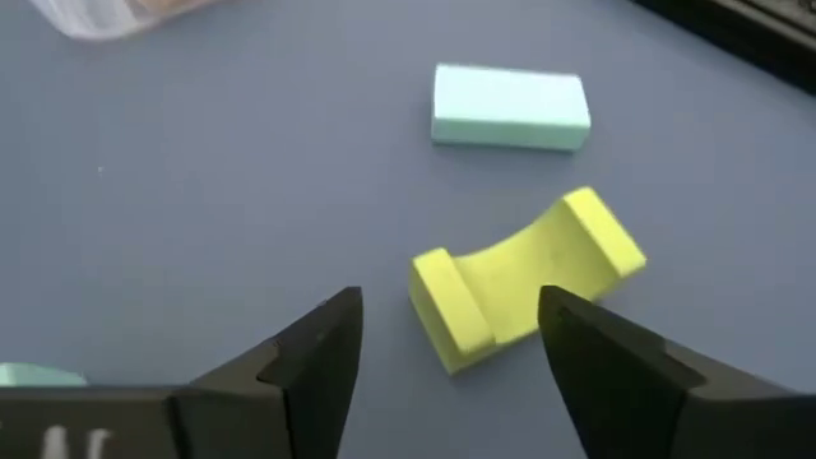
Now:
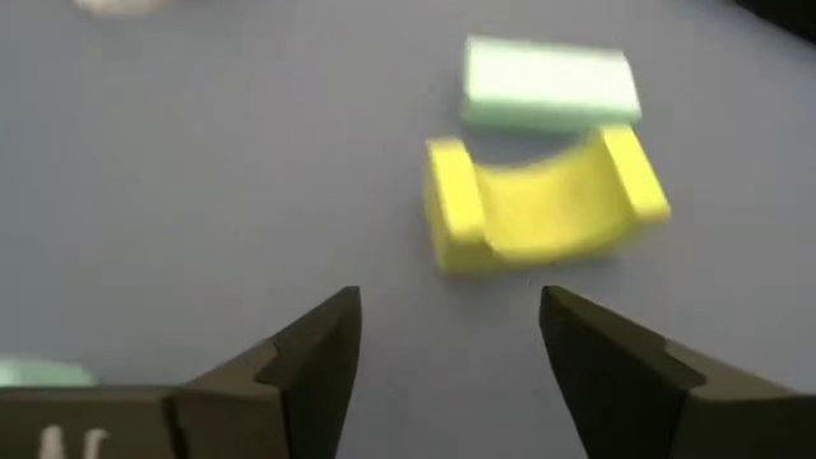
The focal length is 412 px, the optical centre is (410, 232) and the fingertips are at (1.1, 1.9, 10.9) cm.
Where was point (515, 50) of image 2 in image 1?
[478, 67]
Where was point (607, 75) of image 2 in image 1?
[561, 93]
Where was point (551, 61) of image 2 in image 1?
[510, 81]
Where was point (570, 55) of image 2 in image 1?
[526, 73]
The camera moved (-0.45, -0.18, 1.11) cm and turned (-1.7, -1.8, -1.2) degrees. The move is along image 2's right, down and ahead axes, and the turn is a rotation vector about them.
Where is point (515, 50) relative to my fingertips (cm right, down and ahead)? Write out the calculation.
Same point in image 1: (478, 67)
Lens distortion: small
With the camera's turn undone = (478, 67) rotated by (1.7, 1.8, 1.2) degrees = (496, 53)
Disparity in x = 496 - 515 = -19 px
Pixels from centre = 496 - 410 = 86 px
Depth = (focal length * move right - pixels from centre * move ahead) / disparity = (412 * (-0.45) - 86 * 1.11) / (-19) = (-185.4 - 95.46) / (-19) = -280.86 / (-19) = 14.8 cm
Right of the camera = (x - centre x) * depth / focal length = (515 - 410) * 14.8 / 412 = 3.8 cm
Down from the camera = (y - centre y) * depth / focal length = (50 - 232) * 14.8 / 412 = -6.5 cm
From the fingertips = (right, down, depth) - fingertips = (3.8, -6.5, 14.8) - (1.1, 1.9, 10.9) = (2.7, -8.4, 3.9) cm
If I closed now, would that point be between the fingertips? no
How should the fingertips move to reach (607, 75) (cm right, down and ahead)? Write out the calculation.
Same point in image 1: (561, 93)
Lens distortion: small
With the camera's turn undone = (561, 93) rotated by (1.7, 1.8, 1.2) degrees = (581, 81)
Disparity in x = 581 - 607 = -26 px
Pixels from centre = 581 - 410 = 171 px
Depth = (focal length * move right - pixels from centre * move ahead) / disparity = (412 * (-0.45) - 171 * 1.11) / (-26) = (-185.4 - 189.81) / (-26) = -375.21 / (-26) = 14.4 cm
Right of the camera = (x - centre x) * depth / focal length = (607 - 410) * 14.4 / 412 = 6.9 cm
Down from the camera = (y - centre y) * depth / focal length = (75 - 232) * 14.4 / 412 = -5.5 cm
From the fingertips = (right, down, depth) - fingertips = (6.9, -5.5, 14.4) - (1.1, 1.9, 10.9) = (5.8, -7.4, 3.5) cm
If I closed now, would that point be between the fingertips? no
